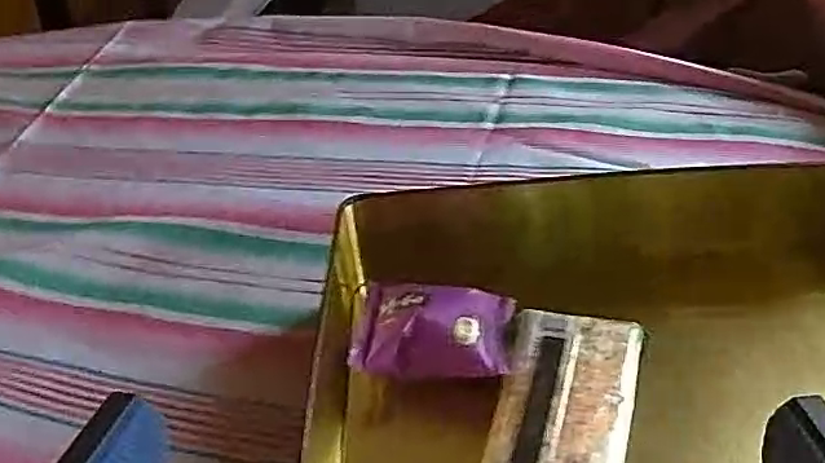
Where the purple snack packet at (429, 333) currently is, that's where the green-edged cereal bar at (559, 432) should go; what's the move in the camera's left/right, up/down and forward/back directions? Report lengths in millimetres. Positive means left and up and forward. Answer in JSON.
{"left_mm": 49, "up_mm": 31, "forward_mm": 37}
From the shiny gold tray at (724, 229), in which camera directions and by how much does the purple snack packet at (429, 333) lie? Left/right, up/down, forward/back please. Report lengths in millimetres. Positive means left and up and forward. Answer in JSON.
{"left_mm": 143, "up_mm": -38, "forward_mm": -58}
